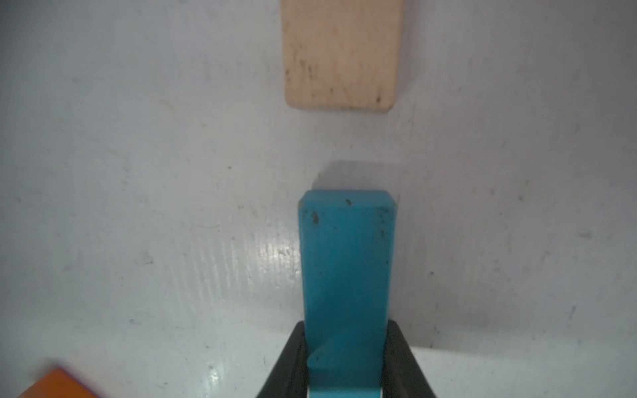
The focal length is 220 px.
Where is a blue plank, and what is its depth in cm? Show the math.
Location: (355, 324)
Endpoints: (303, 294), (388, 294)
Size in pixels = 388 - 303 = 85 px
Physical size ≈ 2.7 cm
Depth = focal length · physical size / size in pixels = 220 · 2.7 / 85 = 7.0 cm
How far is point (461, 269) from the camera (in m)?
0.082
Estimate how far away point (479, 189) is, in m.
0.073
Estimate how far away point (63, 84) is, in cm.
7.3
